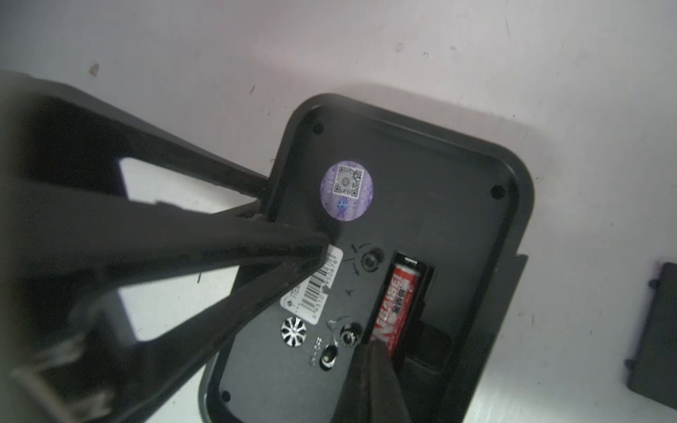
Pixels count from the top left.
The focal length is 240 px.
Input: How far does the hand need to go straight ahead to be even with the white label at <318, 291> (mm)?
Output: Close to 23mm.
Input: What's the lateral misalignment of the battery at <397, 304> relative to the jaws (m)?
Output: Maybe 0.021m right.
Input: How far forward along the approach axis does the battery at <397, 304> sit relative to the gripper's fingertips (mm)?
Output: Roughly 12mm.
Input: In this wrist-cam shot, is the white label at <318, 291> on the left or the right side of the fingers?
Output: Left, that's it.
